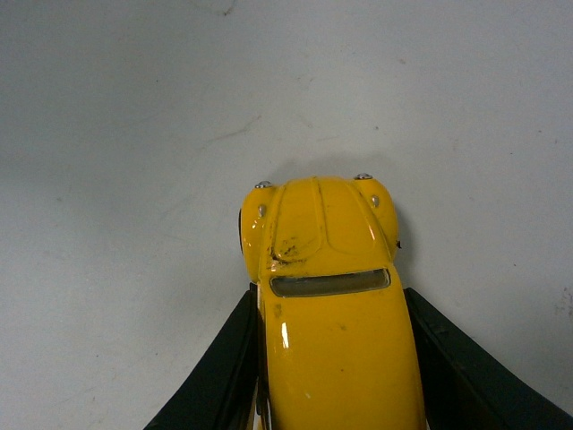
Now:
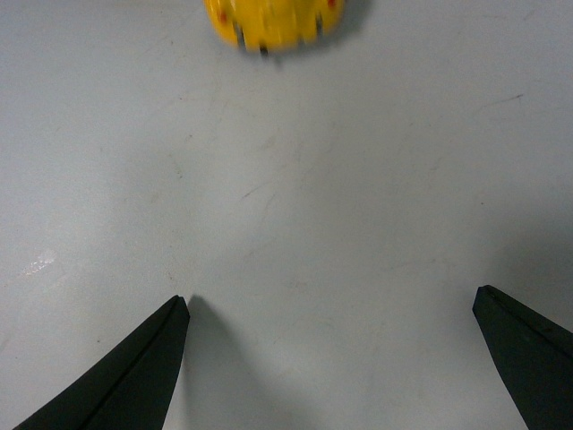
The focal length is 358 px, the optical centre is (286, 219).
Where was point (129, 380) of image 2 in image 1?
on the gripper
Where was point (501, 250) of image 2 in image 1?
out of view
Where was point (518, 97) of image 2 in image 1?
out of view
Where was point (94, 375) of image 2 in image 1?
on the gripper
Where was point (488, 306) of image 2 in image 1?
on the gripper
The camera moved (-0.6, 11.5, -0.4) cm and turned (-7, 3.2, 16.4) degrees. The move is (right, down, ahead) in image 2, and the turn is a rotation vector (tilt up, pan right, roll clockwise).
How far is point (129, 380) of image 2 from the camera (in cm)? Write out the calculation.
Same point in image 1: it moves with the camera, so can't triangulate
Depth ≈ 7.3 cm
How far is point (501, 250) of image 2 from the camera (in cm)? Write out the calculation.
Same point in image 1: out of view, so can't triangulate
Depth ≈ 11.1 cm
